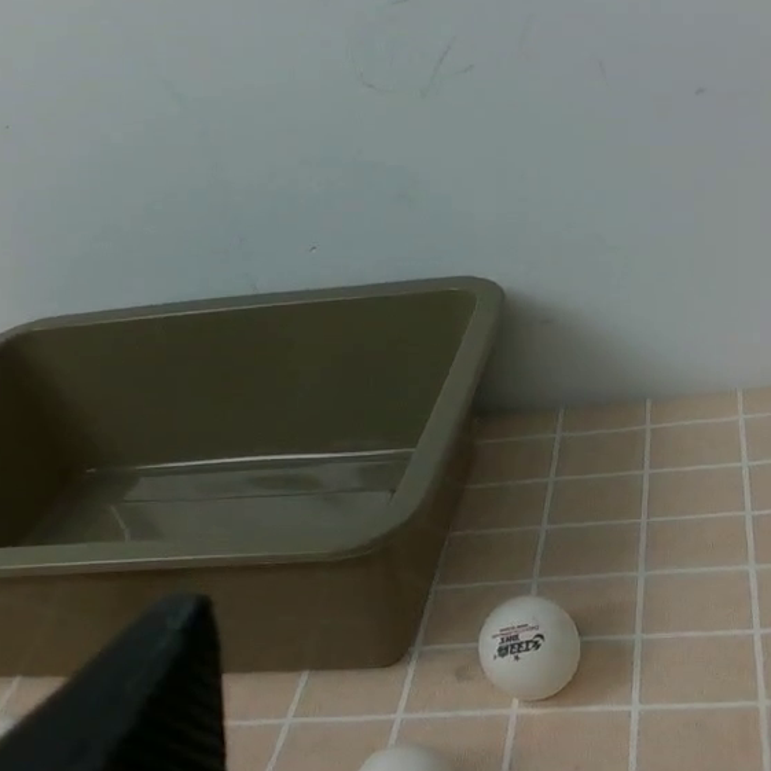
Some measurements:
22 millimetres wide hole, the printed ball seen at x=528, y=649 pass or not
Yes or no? No.
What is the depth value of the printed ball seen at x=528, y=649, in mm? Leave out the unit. 481
